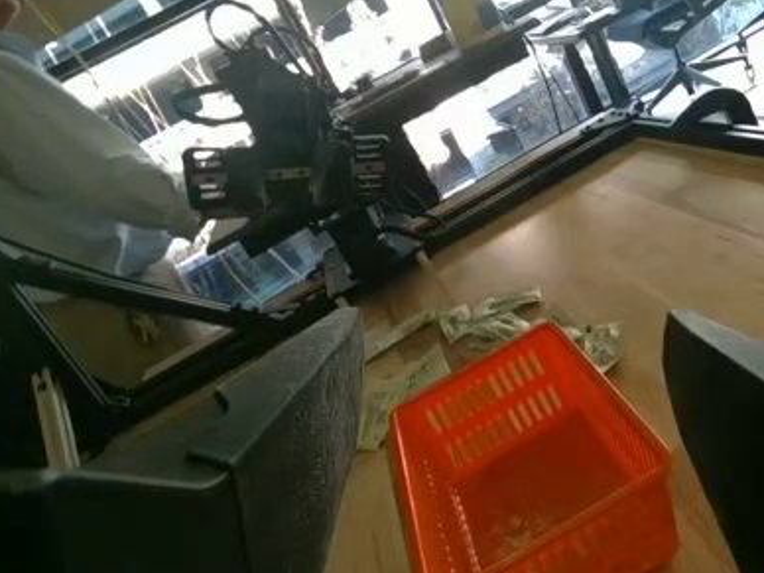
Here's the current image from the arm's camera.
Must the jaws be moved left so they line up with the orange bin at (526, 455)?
Nope.
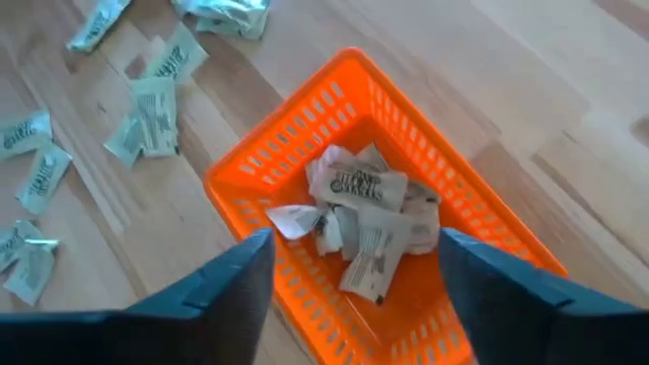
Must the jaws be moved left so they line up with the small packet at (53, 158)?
Yep.
